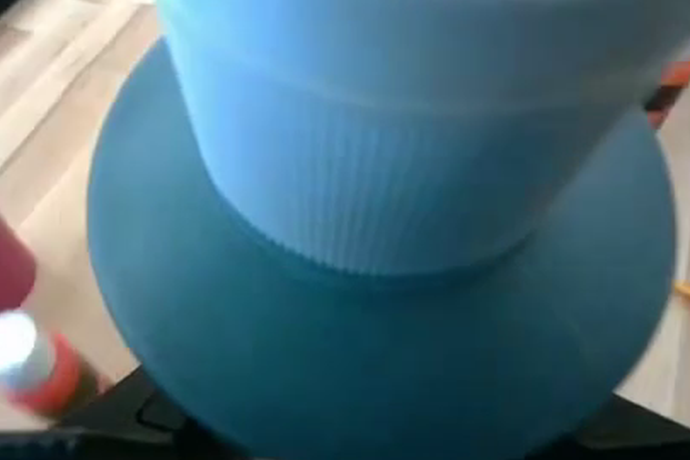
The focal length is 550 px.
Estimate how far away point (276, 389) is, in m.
0.061
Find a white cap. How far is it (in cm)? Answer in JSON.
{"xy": [12, 351], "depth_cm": 22.0}
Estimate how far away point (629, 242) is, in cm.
6.8
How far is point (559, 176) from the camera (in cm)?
5.1
